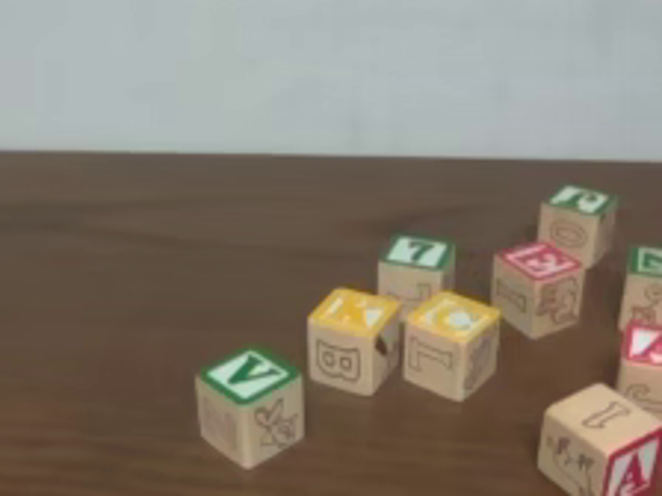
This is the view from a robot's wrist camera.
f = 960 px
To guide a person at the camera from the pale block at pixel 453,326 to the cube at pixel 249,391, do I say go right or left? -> left
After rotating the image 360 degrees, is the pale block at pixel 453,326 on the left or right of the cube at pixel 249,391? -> right
